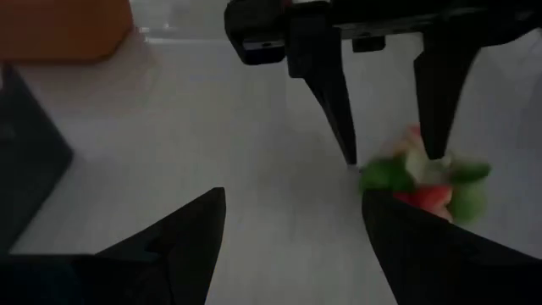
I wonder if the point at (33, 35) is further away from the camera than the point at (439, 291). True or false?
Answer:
True
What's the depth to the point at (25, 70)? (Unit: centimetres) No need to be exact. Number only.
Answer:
33
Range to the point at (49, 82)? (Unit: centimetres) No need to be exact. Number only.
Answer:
32
